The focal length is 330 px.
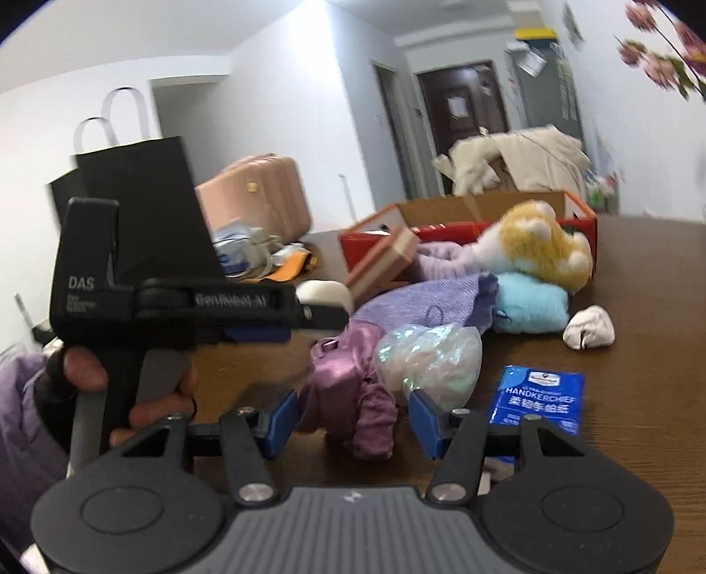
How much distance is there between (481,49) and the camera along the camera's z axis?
3.073 meters

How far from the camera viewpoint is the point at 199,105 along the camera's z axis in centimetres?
311.7

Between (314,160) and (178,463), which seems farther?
(314,160)

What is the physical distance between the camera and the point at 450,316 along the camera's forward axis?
0.234 meters

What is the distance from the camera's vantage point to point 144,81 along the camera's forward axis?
6.380 ft

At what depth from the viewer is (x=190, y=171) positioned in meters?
0.522

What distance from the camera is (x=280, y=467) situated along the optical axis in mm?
196

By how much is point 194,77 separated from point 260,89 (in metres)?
0.777

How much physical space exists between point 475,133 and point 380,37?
187.7 centimetres

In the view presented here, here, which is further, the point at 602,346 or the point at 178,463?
the point at 602,346

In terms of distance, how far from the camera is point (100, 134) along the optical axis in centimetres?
173.4

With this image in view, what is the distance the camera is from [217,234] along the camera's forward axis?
0.696m

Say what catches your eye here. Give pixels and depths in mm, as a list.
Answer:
- black paper bag (141,199): 414 mm
- light blue plush (530,305): 240 mm
- blue handkerchief pack (538,398): 159 mm
- scrunchie (349,384): 157 mm
- iridescent bag (433,358): 181 mm

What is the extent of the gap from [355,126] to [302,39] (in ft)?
3.623

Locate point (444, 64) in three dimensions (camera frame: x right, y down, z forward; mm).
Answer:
(1247, -3558, 3447)

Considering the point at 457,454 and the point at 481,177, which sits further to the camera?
the point at 481,177

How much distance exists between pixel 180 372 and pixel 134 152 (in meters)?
0.458

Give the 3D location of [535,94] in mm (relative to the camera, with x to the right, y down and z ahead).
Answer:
(1561, -1945, 2028)
